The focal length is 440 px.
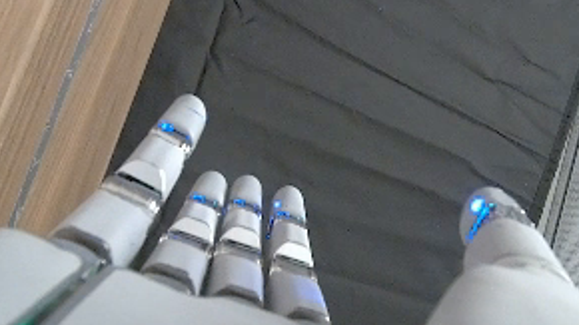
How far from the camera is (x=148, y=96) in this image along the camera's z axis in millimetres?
729

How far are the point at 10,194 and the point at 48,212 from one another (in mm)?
103

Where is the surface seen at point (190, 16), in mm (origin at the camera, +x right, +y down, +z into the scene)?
(-157, -218, 750)

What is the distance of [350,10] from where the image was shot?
0.843 m

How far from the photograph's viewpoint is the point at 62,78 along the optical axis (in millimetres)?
375

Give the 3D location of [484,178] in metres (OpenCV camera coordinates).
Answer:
(0.418, 0.033, 0.914)

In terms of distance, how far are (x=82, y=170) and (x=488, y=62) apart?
79.0cm

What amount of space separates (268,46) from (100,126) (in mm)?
356

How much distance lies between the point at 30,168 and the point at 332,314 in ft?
1.993

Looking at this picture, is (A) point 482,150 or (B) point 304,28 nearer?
(B) point 304,28

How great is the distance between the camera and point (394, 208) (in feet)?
2.839

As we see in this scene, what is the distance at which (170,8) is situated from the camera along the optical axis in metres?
0.741

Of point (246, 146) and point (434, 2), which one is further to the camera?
point (434, 2)

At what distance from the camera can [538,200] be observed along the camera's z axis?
0.946 metres

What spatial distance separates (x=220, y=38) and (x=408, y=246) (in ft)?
1.672

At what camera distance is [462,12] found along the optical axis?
35.51 inches

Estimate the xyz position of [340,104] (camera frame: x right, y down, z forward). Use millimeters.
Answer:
(100, -99, 835)

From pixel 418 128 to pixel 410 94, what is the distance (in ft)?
0.212

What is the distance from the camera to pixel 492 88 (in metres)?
0.918

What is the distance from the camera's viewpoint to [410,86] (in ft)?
2.870
